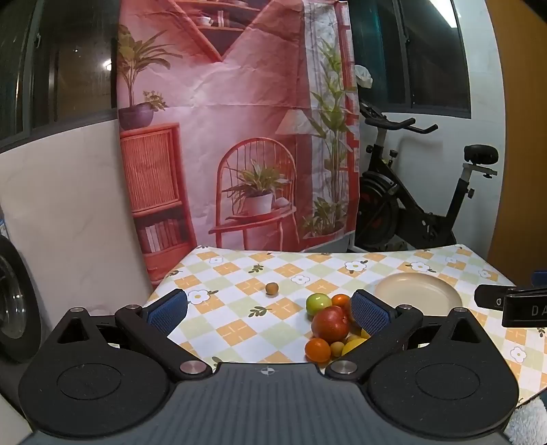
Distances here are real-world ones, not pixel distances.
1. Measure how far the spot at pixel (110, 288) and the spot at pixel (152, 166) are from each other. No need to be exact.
70 centimetres.
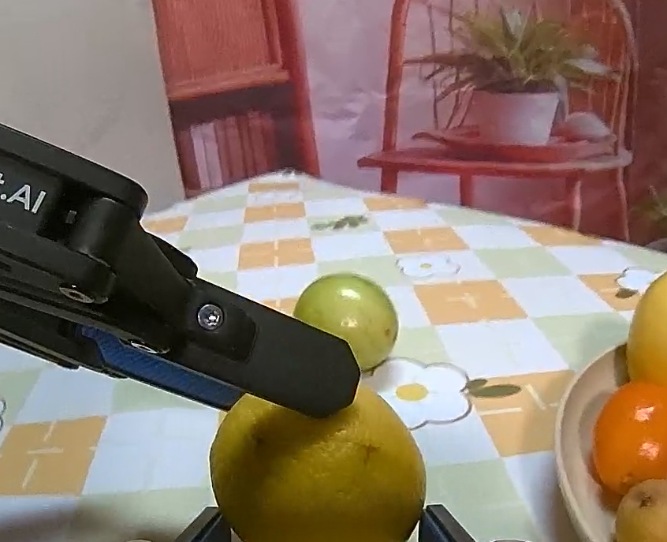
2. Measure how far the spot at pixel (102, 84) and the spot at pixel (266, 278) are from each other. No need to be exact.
92 centimetres.
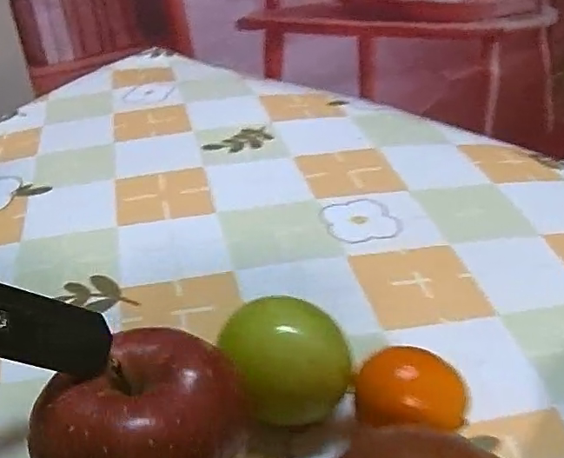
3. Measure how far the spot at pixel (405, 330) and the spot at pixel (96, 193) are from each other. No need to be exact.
21 centimetres.
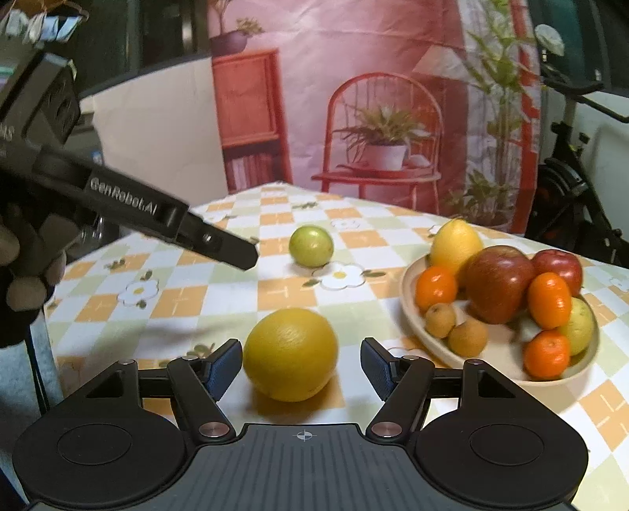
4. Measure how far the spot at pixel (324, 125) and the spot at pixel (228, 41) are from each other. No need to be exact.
42 centimetres.
